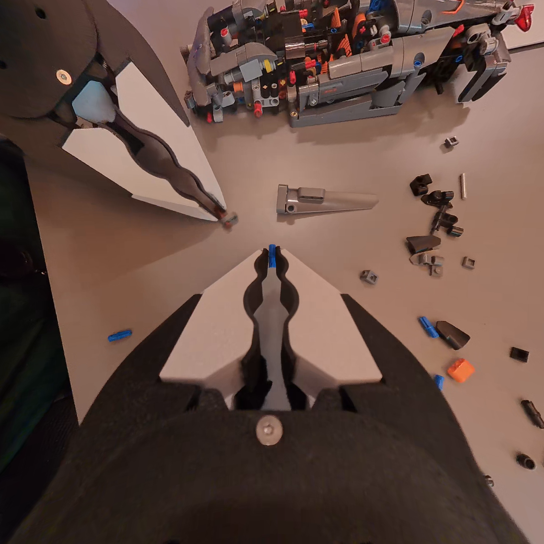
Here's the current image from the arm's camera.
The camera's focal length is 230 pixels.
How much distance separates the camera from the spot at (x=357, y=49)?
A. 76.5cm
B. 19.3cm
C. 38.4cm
B
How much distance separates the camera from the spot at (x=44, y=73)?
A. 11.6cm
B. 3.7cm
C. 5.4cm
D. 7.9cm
A
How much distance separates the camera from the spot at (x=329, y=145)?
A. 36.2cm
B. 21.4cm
B
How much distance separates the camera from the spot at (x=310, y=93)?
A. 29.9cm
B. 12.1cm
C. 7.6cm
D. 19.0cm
D
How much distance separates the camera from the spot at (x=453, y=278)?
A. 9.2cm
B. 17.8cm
B
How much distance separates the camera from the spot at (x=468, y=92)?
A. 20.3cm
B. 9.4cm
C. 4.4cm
A
